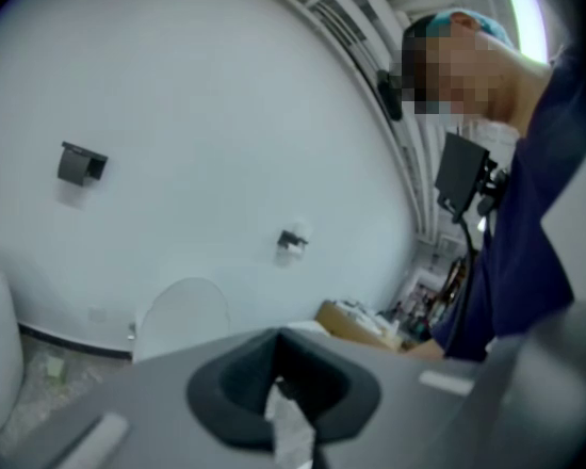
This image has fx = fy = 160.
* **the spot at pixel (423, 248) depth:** 394.7 cm
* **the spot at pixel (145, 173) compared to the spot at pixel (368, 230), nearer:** the spot at pixel (145, 173)
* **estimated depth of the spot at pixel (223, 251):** 77.7 cm
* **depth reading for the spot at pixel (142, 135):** 42.6 cm
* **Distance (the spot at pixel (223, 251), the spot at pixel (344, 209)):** 101.4 cm
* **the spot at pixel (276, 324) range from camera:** 119.4 cm
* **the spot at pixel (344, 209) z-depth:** 133.6 cm
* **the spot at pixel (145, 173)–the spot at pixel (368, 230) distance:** 188.2 cm
